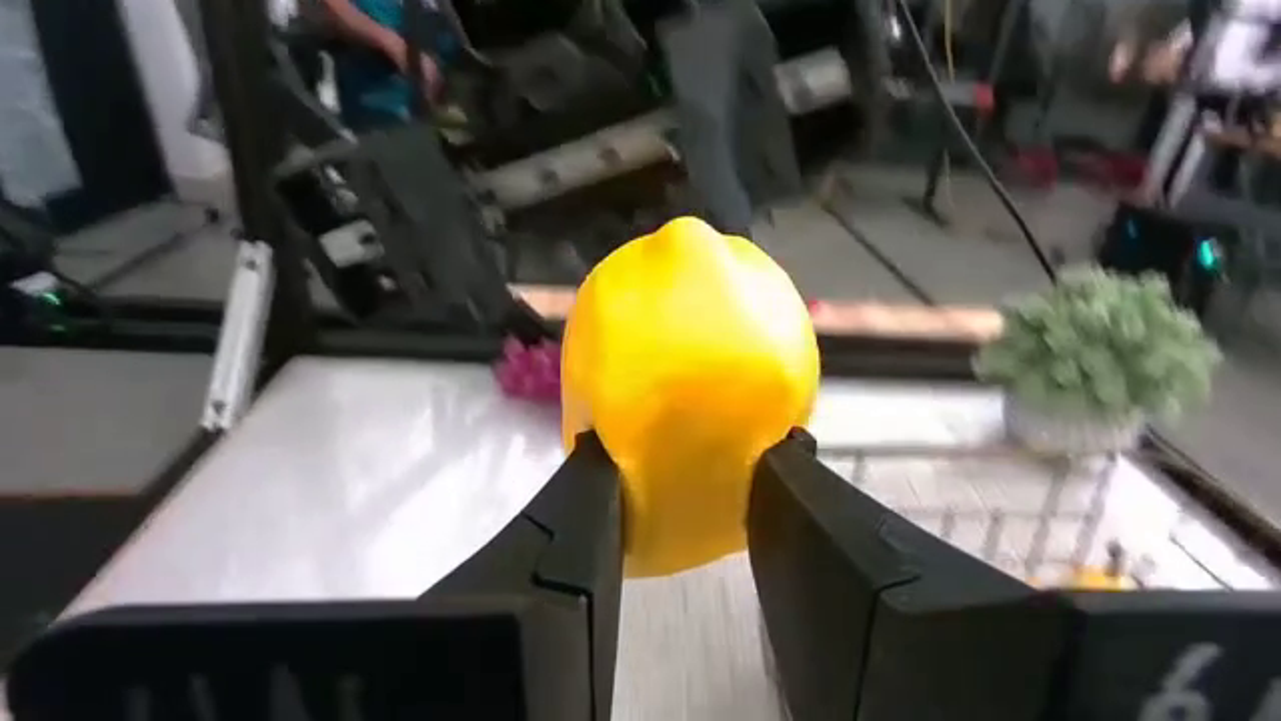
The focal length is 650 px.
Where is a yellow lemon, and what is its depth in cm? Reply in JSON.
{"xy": [689, 391], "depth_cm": 9.9}
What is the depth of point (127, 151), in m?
3.17
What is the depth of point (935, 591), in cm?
5.8
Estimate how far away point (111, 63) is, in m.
3.06
